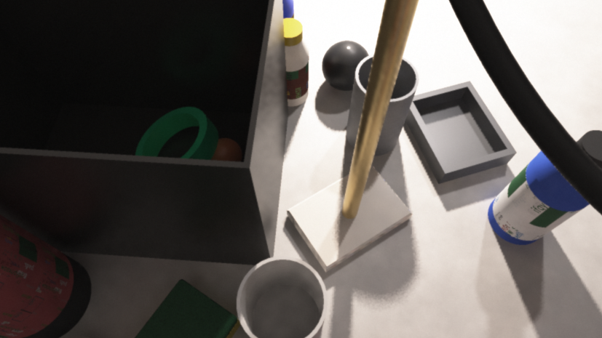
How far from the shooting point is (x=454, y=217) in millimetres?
481

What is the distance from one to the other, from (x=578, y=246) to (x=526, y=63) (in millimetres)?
262

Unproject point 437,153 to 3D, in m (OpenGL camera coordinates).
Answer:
(0.157, 0.018, -0.491)

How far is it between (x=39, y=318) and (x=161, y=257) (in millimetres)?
121

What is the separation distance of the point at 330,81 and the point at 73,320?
389 millimetres

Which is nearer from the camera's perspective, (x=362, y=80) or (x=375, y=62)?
(x=375, y=62)

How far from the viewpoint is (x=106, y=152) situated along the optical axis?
1.707 ft

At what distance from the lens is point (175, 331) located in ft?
1.299

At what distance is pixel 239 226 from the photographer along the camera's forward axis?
0.353m

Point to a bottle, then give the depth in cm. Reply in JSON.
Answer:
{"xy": [296, 62], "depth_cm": 48.6}

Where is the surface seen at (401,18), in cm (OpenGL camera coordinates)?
(5.2, 7.8, -22.0)

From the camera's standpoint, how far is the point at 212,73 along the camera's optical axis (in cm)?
48.3

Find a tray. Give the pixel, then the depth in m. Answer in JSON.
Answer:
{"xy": [457, 132], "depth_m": 0.532}

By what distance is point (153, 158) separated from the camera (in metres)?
0.265

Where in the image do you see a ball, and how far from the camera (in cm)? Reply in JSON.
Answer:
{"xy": [342, 63], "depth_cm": 51.6}

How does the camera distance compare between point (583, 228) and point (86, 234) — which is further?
point (583, 228)

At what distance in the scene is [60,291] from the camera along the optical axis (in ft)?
1.267

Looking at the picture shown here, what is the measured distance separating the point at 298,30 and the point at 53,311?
1.202ft

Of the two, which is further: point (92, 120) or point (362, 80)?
point (92, 120)

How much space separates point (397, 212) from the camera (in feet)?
1.534
